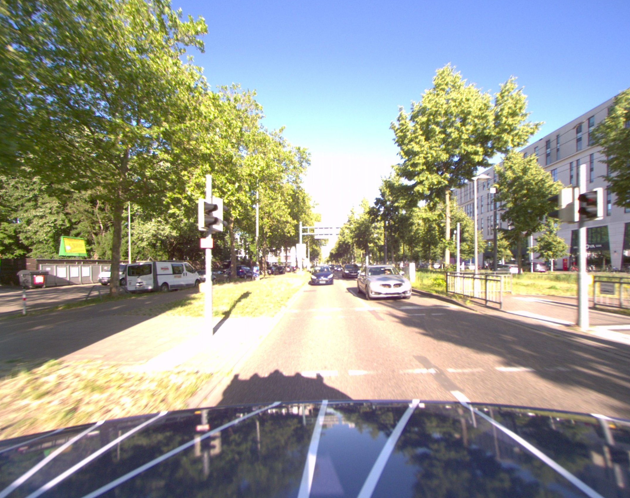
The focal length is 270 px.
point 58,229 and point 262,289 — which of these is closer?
point 262,289

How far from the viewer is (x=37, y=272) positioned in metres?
21.2

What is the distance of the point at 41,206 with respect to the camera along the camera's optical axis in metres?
33.7

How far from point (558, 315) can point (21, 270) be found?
33.6 metres

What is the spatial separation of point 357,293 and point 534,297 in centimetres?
771

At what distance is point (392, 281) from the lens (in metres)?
11.8

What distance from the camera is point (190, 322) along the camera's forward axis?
25.7 feet

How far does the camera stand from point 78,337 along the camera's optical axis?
20.7 feet

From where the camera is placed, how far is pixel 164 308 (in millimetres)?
9972

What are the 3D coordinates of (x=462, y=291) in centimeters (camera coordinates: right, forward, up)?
(641, 1125, -184)

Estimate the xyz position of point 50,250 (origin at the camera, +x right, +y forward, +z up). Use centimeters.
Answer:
(-3333, 3550, -23)

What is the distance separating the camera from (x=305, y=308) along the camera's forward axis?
10247 mm

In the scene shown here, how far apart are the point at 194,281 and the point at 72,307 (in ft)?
23.6

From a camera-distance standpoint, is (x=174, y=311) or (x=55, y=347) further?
(x=174, y=311)

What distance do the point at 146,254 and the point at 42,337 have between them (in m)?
41.8

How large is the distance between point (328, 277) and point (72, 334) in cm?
1599

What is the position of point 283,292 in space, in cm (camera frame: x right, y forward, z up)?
(-171, 1480, -241)

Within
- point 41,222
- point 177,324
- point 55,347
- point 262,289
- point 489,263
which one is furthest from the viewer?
point 489,263

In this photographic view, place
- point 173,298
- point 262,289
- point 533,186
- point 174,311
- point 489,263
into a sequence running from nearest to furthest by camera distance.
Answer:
1. point 174,311
2. point 173,298
3. point 262,289
4. point 533,186
5. point 489,263

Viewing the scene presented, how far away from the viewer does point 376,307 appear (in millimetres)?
9839

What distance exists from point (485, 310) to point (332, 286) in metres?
12.4

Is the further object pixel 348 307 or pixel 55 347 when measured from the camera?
pixel 348 307

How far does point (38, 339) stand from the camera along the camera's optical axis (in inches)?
244
